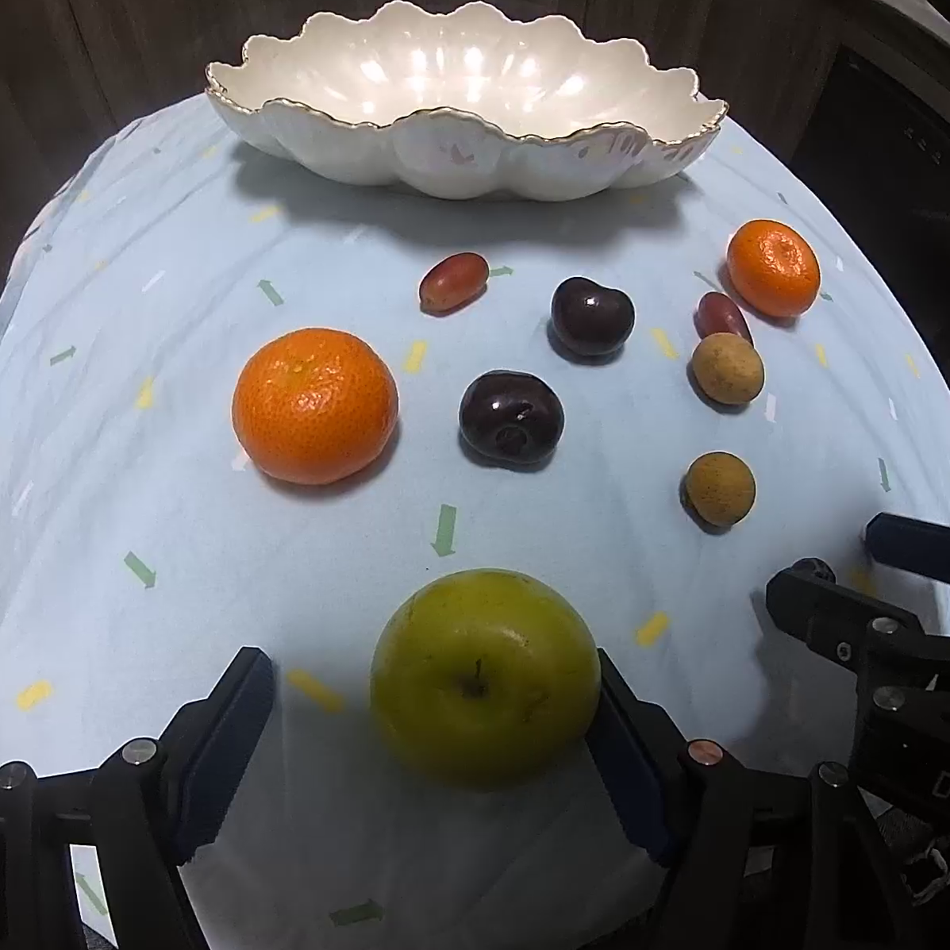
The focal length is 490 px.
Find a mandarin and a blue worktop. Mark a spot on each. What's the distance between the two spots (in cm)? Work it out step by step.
Mandarin: at (315, 405), depth: about 11.9 cm
Blue worktop: at (109, 481), depth: about 14.4 cm
Offset in the image plane: about 8.2 cm
Depth offset = 14.4 - 11.9 = 2.5 cm
Total distance = sqrt(offset in the image plane^2 + depth offset^2) = sqrt(8.2^2 + 2.5^2) = 8.6 cm
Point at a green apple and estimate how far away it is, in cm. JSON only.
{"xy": [483, 677], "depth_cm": 8.4}
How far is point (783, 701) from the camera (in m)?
0.114
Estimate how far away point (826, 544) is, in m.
0.131
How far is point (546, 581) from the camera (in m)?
0.131
